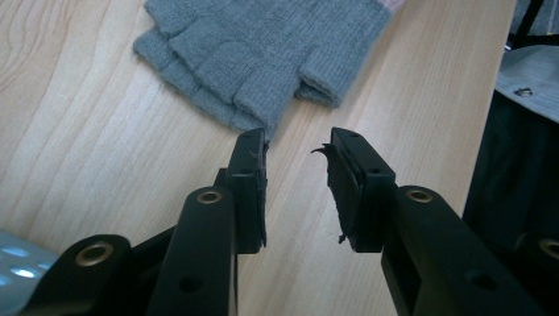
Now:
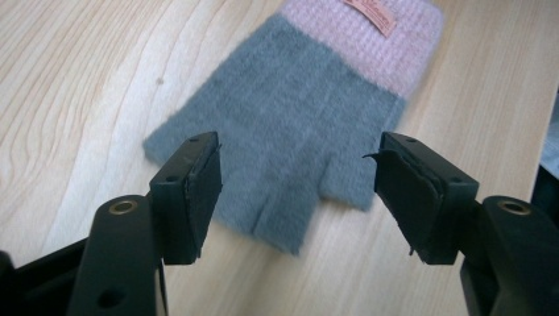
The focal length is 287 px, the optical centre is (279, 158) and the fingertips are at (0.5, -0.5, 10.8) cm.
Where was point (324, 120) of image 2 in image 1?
[314, 14]
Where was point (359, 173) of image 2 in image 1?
[338, 66]
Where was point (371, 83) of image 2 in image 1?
out of view
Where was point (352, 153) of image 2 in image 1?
[334, 49]
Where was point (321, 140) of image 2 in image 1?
[308, 30]
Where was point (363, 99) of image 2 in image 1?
[351, 4]
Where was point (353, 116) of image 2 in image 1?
[341, 17]
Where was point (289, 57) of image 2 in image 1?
out of view
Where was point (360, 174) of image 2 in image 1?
[339, 67]
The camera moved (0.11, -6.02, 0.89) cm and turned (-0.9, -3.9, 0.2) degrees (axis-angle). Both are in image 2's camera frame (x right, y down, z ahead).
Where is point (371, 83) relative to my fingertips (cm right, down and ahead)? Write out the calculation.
Same point in image 1: out of view, so can't triangulate
Estimated depth ≈ 16.7 cm
Right of the camera = (x − centre x) × depth / focal length = (371 − 279) × 16.7 / 287 = 5.4 cm
Down from the camera = (y − centre y) × depth / focal length = (83 − 158) × 16.7 / 287 = -4.4 cm
Offset = (right, down, depth) − fingertips = (5.4, -4.4, 16.7) − (0.5, -0.5, 10.8) = (4.9, -3.9, 5.9) cm
Between the fingers? no
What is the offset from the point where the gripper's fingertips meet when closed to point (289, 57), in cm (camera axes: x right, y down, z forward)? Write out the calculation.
Same point in image 1: out of view, so can't triangulate
Estimated depth ≈ 17.2 cm
Right of the camera = (x − centre x) × depth / focal length = (289 − 279) × 17.2 / 287 = 0.6 cm
Down from the camera = (y − centre y) × depth / focal length = (57 − 158) × 17.2 / 287 = -6.1 cm
Offset = (right, down, depth) − fingertips = (0.6, -6.1, 17.2) − (0.5, -0.5, 10.8) = (0.1, -5.6, 6.4) cm
Between the fingers? no
